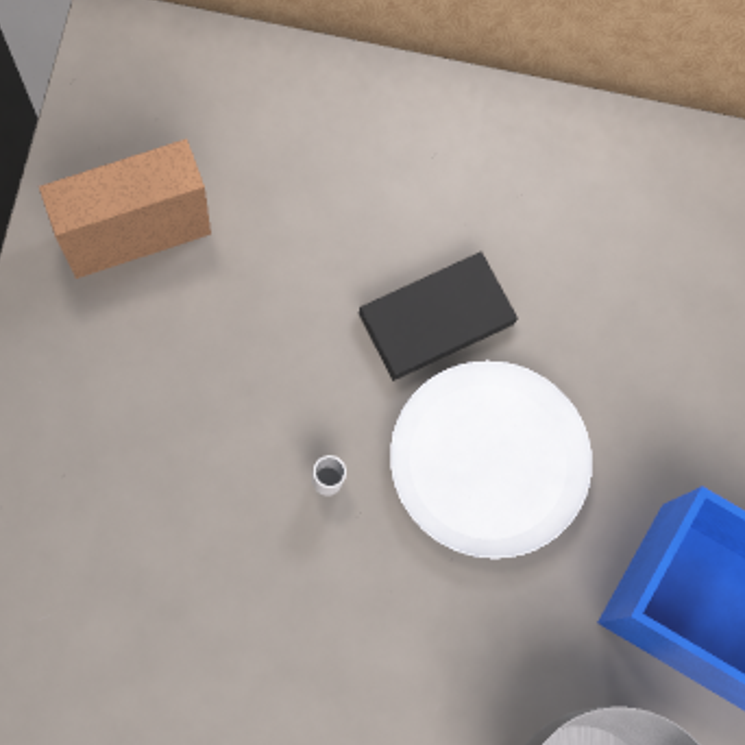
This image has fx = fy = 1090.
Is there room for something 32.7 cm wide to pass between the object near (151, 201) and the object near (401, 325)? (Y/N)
N
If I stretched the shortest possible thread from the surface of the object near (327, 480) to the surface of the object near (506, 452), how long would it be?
approximately 4.8 cm
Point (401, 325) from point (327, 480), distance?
approximately 17.5 cm
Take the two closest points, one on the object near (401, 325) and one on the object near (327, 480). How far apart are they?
approximately 10.9 cm
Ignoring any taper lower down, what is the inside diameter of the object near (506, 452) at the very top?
approximately 19.8 cm
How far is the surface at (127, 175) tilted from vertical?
approximately 90 deg
